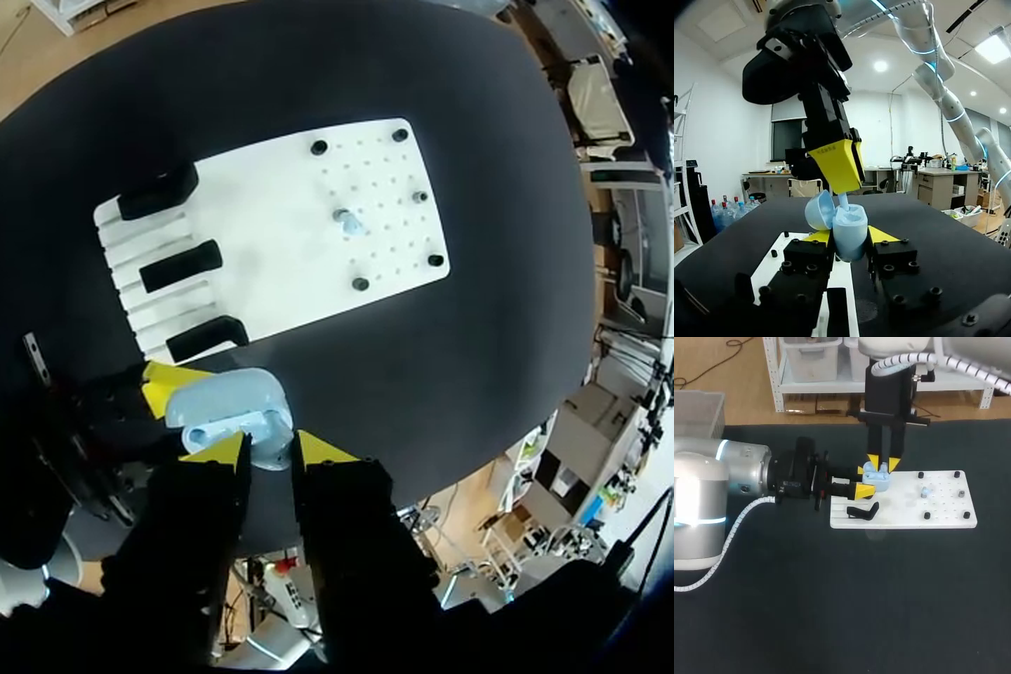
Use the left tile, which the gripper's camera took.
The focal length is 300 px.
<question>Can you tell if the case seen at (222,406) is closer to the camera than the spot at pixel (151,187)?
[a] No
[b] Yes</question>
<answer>b</answer>
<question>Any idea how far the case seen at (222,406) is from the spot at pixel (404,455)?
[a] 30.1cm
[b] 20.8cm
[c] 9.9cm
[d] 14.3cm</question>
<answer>a</answer>
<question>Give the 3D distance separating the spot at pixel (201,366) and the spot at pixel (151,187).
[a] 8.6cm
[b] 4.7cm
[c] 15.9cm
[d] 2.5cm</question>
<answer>c</answer>
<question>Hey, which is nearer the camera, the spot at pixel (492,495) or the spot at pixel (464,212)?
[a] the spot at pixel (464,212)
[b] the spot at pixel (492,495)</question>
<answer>a</answer>
